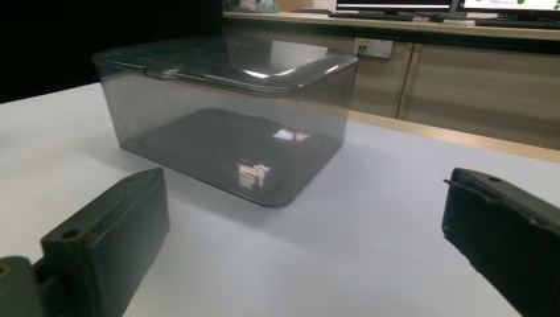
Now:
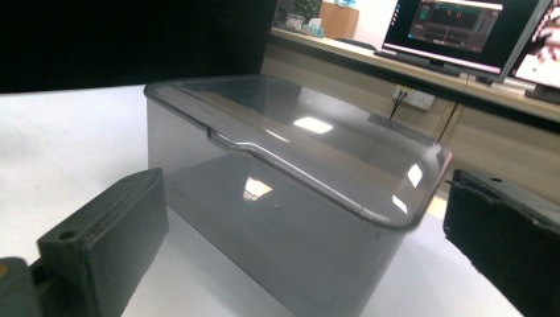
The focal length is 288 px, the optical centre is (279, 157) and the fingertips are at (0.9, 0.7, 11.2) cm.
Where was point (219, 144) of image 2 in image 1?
[156, 79]
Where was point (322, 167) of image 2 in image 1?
[233, 71]
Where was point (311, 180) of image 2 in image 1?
[219, 80]
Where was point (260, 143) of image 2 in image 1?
[185, 68]
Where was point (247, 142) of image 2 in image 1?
[173, 69]
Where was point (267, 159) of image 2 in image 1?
[189, 77]
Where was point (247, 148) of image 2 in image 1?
[174, 74]
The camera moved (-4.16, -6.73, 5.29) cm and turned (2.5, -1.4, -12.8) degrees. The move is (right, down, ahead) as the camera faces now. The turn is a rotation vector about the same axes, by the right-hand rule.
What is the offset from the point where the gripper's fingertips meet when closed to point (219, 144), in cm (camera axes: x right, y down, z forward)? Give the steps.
In image 1: (156, 79)
Lens distortion: small
Without the rotation = (156, 79) rotated by (-2.5, 1.4, 12.8) degrees = (184, 69)
Shift in y = 69 - 144 = -75 px
Pixels from centre = 69 - 157 = -88 px
Depth = (focal length * move down - pixels from centre * move ahead) / shift = (288 * (-6.73) - (-88) * 5.29) / (-75) = (-1938.24 - (-465.52)) / (-75) = -1472.72 / (-75) = 19.6 cm
Right of the camera = (x - centre x) * depth / focal length = (219 - 279) * 19.6 / 288 = -4.1 cm
Down from the camera = (y - centre y) * depth / focal length = (144 - 157) * 19.6 / 288 = -0.9 cm
Offset = (right, down, depth) - fingertips = (-4.1, -0.9, 19.6) - (0.9, 0.7, 11.2) = (-5.0, -1.6, 8.4) cm
Is that point where the fingertips would close? no
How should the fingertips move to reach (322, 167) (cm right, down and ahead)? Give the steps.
In image 1: (233, 71)
Lens distortion: small
Without the rotation = (233, 71) rotated by (-2.5, 1.4, 12.8) degrees = (259, 78)
Shift in y = 78 - 167 = -89 px
Pixels from centre = 78 - 157 = -79 px
Depth = (focal length * move down - pixels from centre * move ahead) / shift = (288 * (-6.73) - (-79) * 5.29) / (-89) = (-1938.24 - (-417.91)) / (-89) = -1520.33 / (-89) = 17.1 cm
Right of the camera = (x - centre x) * depth / focal length = (322 - 279) * 17.1 / 288 = 2.6 cm
Down from the camera = (y - centre y) * depth / focal length = (167 - 157) * 17.1 / 288 = 0.6 cm
Offset = (right, down, depth) - fingertips = (2.6, 0.6, 17.1) - (0.9, 0.7, 11.2) = (1.7, -0.1, 5.9) cm
Is that point where the fingertips would close? no
